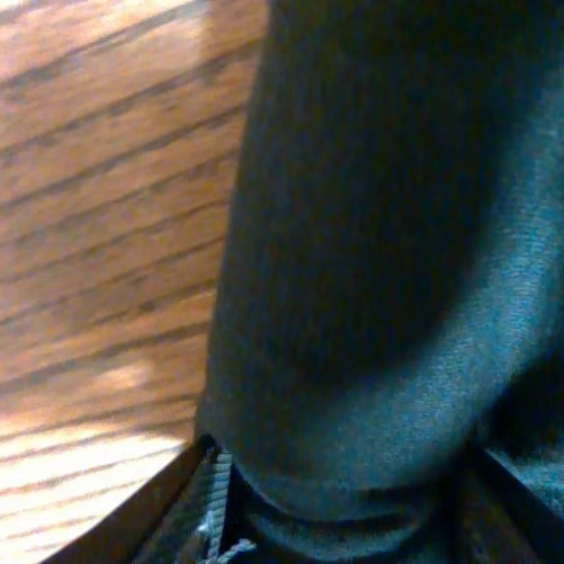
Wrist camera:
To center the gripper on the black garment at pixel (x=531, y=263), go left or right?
Right
